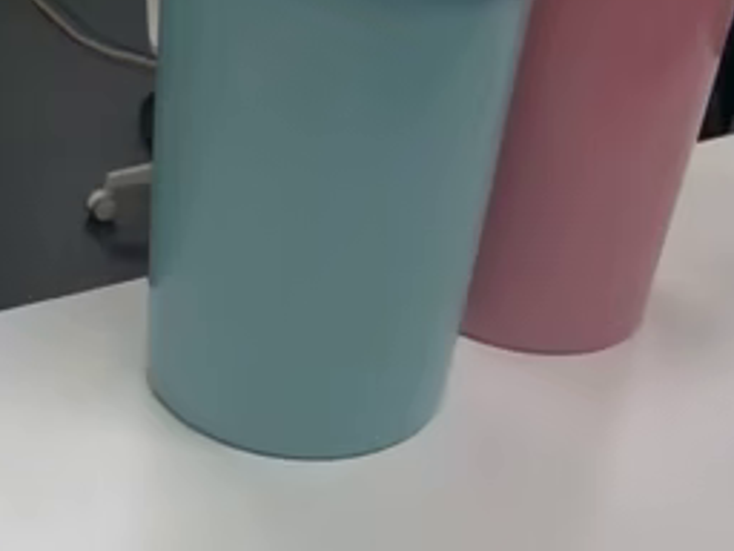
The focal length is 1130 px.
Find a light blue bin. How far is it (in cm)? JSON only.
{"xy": [322, 159], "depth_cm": 40.2}
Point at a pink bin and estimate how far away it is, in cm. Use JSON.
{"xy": [592, 113], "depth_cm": 51.4}
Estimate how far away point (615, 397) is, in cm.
54.7
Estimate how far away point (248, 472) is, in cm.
45.6
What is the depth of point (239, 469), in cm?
45.7
